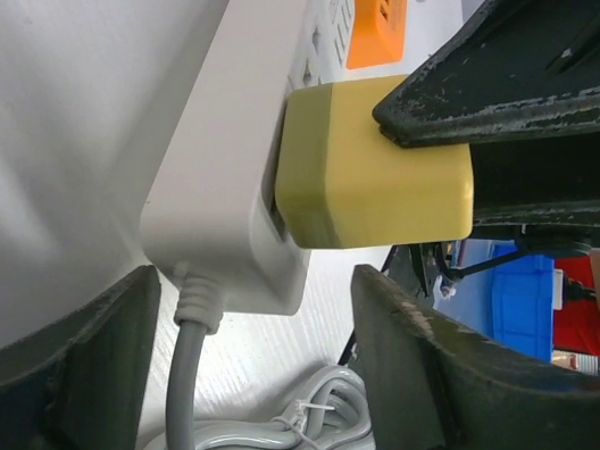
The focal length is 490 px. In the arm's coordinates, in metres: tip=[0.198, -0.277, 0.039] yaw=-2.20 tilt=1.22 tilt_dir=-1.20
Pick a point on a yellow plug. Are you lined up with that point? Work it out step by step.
Yellow plug: at (365, 192)
Going straight down, the gripper lands at: (254, 273)
Offset right in the picture ≈ -0.019 m, after correcting for the viewing angle (in raw pixels, the point is right of the landing spot)
Offset up in the picture ≈ 0.022 m
Picture right, in the arm's axes = (cos(yaw), sin(yaw)) = (cos(-2.20), sin(-2.20)) = (-0.589, -0.808)
Picture up, in the arm's axes = (-sin(yaw), cos(yaw)) = (0.808, -0.589)
Move = offset right × picture right + offset up × picture up = -0.019 × (-0.589, -0.808) + 0.022 × (0.808, -0.589) = (0.029, 0.002) m
New position = tip + move = (0.198, -0.277) + (0.029, 0.002) = (0.227, -0.275) m
Length of the move = √(0.029² + 0.002²) = 0.029 m
Lined up (within 0.02 m)? 0.029 ≥ 0.02, so no
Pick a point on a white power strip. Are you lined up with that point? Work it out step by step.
White power strip: at (218, 239)
Going straight down, the gripper lands at: (254, 273)
Offset right in the picture ≈ -0.034 m
Offset up in the picture ≈ 0.011 m
Picture right, in the arm's axes = (cos(yaw), sin(yaw)) = (cos(-2.20), sin(-2.20)) = (-0.589, -0.808)
Picture up, in the arm's axes = (-sin(yaw), cos(yaw)) = (0.808, -0.589)
Move = offset right × picture right + offset up × picture up = -0.034 × (-0.589, -0.808) + 0.011 × (0.808, -0.589) = (0.029, 0.021) m
New position = tip + move = (0.198, -0.277) + (0.029, 0.021) = (0.227, -0.256) m
Length of the move = √(0.029² + 0.021²) = 0.036 m
Lined up (within 0.02 m)? 0.036 ≥ 0.02, so no
